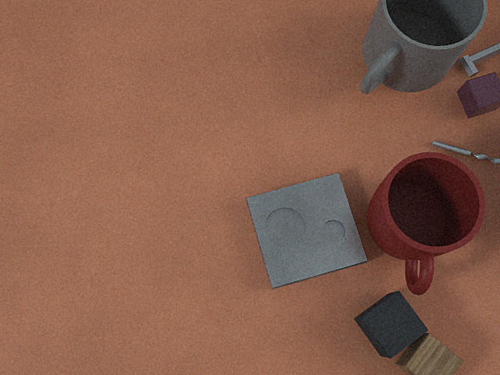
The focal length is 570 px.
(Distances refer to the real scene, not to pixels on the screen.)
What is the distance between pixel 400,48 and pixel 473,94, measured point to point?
87 mm
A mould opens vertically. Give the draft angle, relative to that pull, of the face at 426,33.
90°
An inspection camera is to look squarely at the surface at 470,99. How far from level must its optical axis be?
1°
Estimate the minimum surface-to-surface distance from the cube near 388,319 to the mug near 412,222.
7 mm
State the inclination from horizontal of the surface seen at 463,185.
90°
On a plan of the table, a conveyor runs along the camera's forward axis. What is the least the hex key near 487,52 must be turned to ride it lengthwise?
65°
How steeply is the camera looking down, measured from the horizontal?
76°
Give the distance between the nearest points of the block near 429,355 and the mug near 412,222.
30 mm
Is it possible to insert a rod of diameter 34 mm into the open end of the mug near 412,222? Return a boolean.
True
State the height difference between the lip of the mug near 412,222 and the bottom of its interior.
69 mm
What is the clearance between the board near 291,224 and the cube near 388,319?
31 mm
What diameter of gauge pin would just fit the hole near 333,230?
19 mm
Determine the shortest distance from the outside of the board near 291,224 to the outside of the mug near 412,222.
11 mm
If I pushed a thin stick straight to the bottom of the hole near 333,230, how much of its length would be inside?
5 mm
